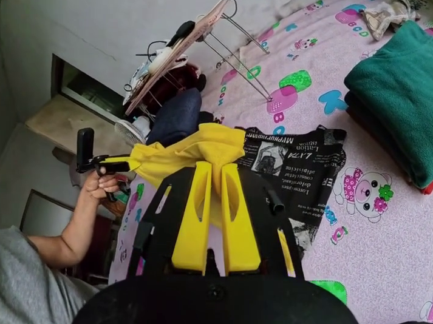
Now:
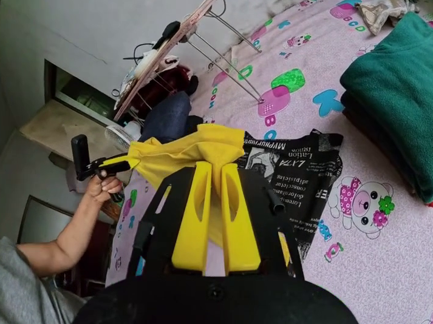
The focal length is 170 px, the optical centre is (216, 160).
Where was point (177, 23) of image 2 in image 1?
[191, 23]
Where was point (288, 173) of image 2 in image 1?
[296, 164]
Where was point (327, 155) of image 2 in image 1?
[332, 148]
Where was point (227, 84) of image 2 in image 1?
[236, 82]
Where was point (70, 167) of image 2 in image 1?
[73, 162]
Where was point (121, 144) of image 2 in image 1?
[130, 138]
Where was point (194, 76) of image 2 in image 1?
[202, 75]
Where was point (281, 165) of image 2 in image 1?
[289, 158]
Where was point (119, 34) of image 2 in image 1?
[129, 32]
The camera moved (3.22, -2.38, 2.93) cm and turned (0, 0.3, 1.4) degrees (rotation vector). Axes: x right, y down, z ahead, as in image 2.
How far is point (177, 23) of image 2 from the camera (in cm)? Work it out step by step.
Same point in image 1: (191, 23)
Lens distortion: too large to triangulate
Depth by eye ~ 45.0 cm
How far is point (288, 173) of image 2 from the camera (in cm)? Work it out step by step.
Same point in image 1: (296, 164)
Lens distortion: too large to triangulate
Depth by eye ~ 36.3 cm
